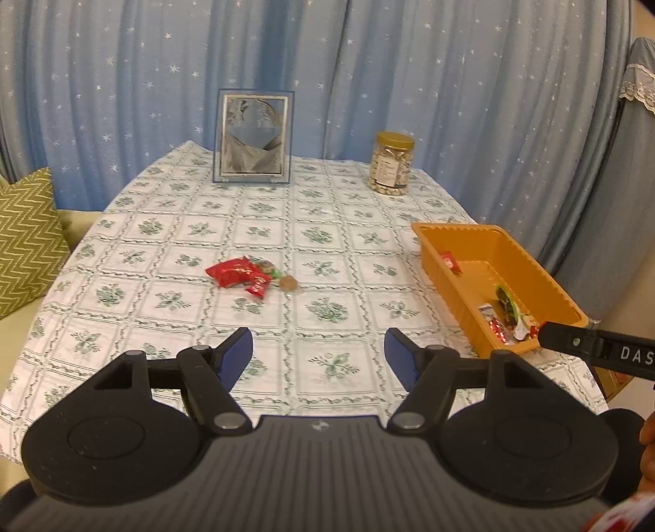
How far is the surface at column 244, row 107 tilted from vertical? 23 degrees
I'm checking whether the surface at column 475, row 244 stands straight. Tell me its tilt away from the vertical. 18 degrees
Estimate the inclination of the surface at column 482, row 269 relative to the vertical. 87 degrees
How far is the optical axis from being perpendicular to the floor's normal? 38 degrees
